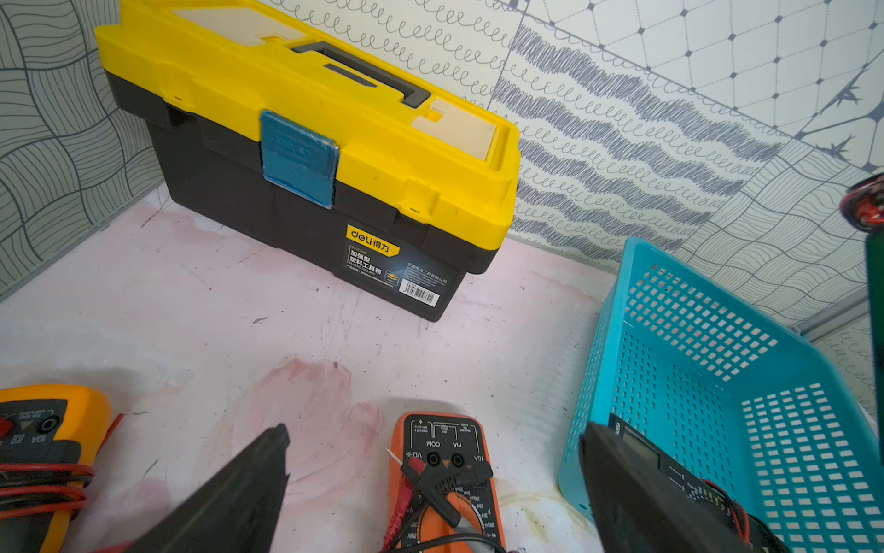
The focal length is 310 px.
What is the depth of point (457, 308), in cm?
38.5
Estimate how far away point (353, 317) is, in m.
0.329
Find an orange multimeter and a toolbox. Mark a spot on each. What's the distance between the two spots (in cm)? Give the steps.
Orange multimeter: at (443, 438), depth ~ 24.2 cm
Toolbox: at (314, 148), depth ~ 24.1 cm
Gap across the image ~ 23.4 cm
Depth gap = 24.2 - 24.1 = 0.1 cm
Straight-line distance = sqrt(gap across the image**2 + depth gap**2) = sqrt(23.4**2 + 0.1**2) = 23.4 cm
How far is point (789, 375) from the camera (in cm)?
38.2
